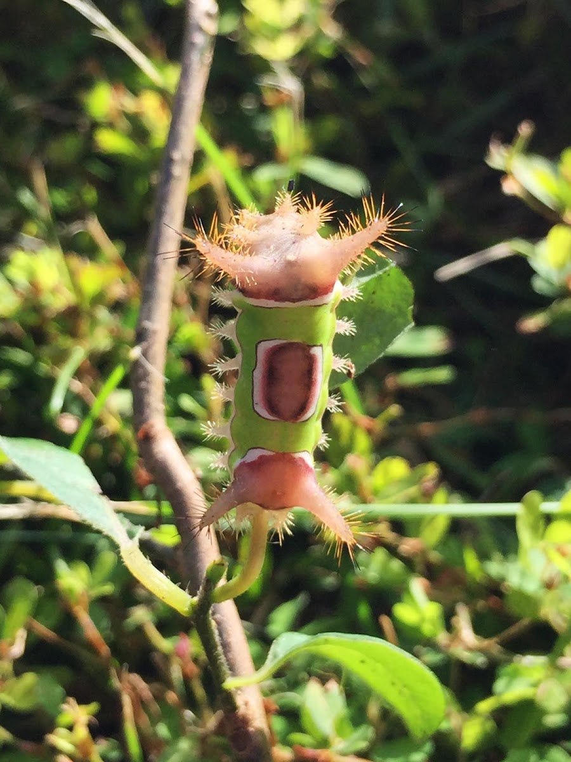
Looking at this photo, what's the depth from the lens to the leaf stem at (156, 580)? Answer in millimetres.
85
